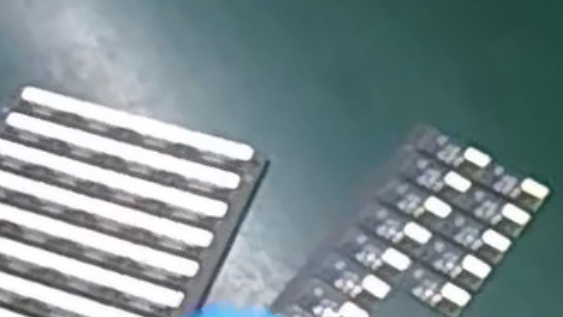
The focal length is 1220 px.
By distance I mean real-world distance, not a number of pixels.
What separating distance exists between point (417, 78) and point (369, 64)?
0.054ft

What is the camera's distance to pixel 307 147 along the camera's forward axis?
369 millimetres

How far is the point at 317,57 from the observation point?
0.39 metres

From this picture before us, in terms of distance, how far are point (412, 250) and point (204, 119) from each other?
8.0 centimetres

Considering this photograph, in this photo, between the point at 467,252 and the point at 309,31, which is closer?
the point at 467,252

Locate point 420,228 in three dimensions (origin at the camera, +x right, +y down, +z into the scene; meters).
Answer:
(0.040, 0.020, 0.349)

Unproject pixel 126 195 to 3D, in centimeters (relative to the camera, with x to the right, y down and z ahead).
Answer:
(-4.6, 1.1, 37.1)

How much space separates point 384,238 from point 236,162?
5.2cm

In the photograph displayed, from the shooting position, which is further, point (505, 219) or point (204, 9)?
point (204, 9)

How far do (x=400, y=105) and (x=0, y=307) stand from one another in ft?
0.43

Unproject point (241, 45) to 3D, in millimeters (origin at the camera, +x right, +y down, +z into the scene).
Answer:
(-13, -36, 394)

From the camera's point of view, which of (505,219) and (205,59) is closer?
(505,219)

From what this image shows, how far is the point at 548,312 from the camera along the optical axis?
13.10 inches

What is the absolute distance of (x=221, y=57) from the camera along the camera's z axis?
0.39 meters

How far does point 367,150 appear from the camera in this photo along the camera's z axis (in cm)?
36.4

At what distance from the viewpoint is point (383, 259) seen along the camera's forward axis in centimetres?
34.6

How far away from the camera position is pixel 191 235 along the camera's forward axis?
14.14 inches

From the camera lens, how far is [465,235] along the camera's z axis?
1.134 feet

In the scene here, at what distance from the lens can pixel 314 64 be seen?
38.4 cm

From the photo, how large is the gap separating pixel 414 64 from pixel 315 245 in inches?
2.60

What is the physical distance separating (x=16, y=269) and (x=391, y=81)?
0.409 feet
